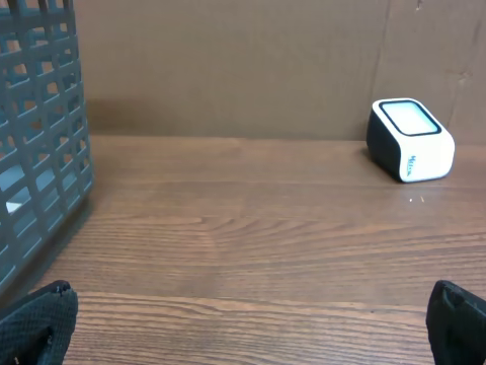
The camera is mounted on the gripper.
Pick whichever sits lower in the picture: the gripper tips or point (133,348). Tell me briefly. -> Point (133,348) is lower in the picture.
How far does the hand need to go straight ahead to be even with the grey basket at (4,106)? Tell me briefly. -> The approach-axis offset between the TCP and the grey basket at (4,106) is 16.5 cm.
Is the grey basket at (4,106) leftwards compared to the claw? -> Yes.
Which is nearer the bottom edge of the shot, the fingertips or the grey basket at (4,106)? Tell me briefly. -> The fingertips are nearer the bottom of the shot than the grey basket at (4,106).
